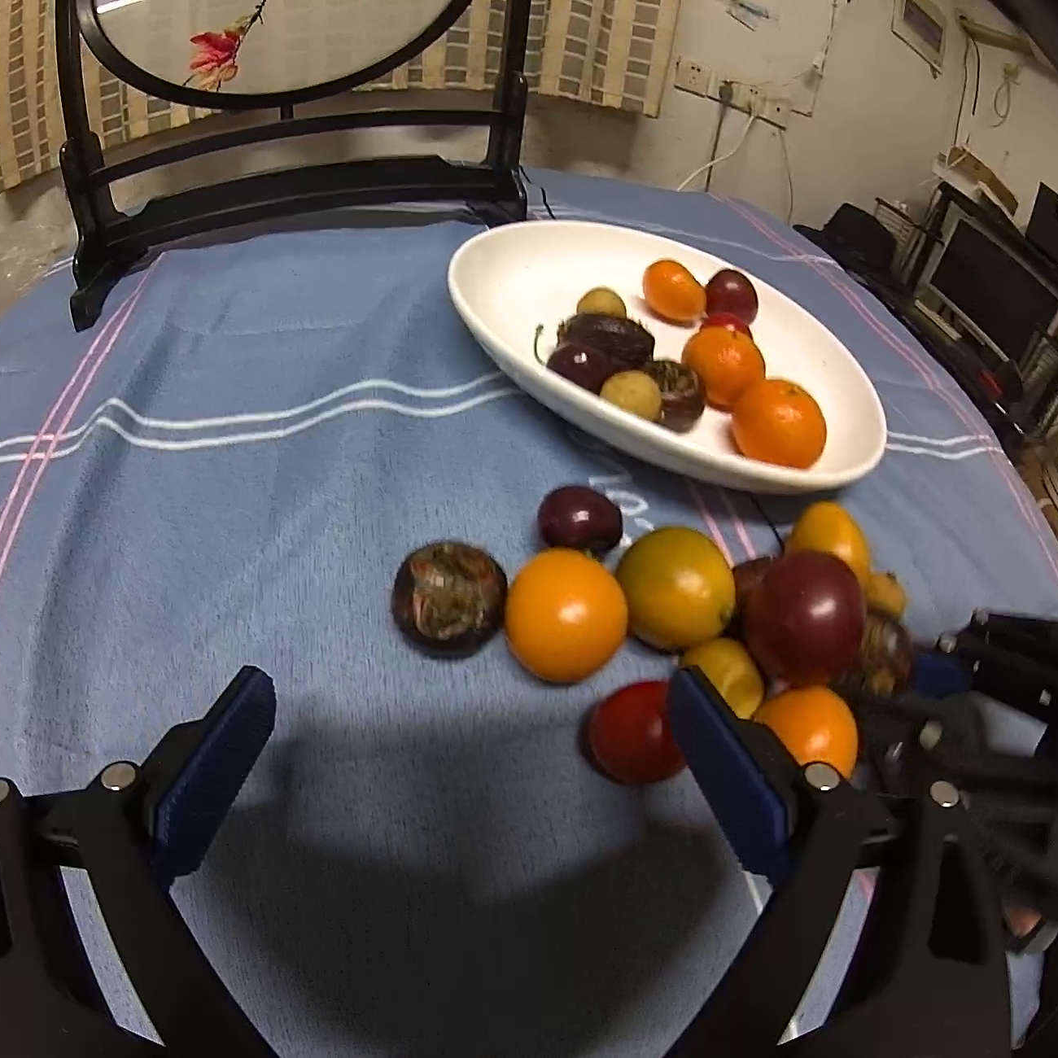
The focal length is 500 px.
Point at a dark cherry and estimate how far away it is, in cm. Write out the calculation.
Position in the image: (578, 516)
Endpoints: (538, 511), (621, 525)
Apparent span = sqrt((621 - 538)^2 + (525 - 511)^2) = 84 px
Real span: about 2.7 cm
Depth = focal length * real span / apparent span = 500 * 2.7 / 84 = 16.1 cm
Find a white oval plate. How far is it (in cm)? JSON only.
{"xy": [518, 277], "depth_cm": 27.1}
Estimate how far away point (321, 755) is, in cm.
12.4
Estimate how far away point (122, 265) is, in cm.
30.2
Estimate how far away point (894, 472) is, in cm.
22.3
